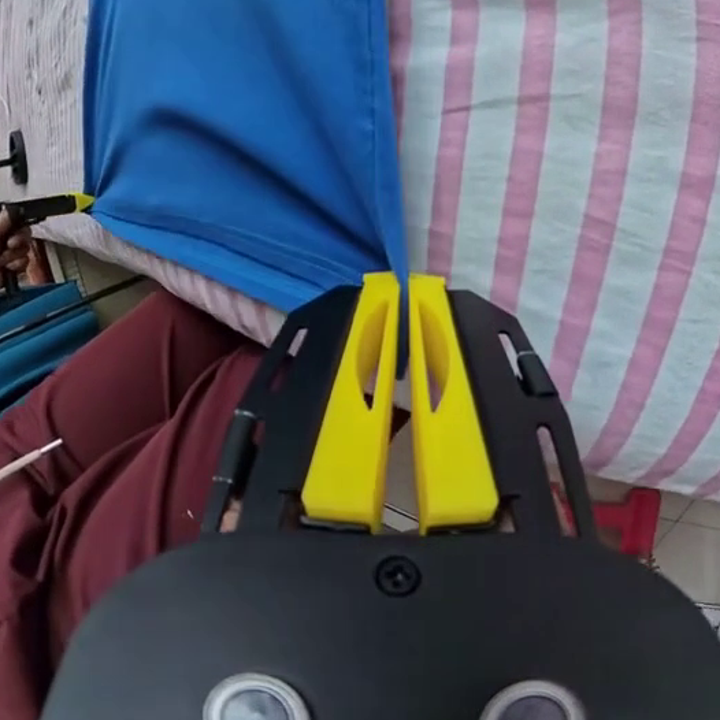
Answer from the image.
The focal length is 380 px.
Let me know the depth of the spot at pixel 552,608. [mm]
45

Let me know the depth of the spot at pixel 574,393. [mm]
186

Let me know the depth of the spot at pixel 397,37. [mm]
155

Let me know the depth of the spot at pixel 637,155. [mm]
118

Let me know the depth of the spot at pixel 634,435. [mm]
175

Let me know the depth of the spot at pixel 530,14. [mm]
113

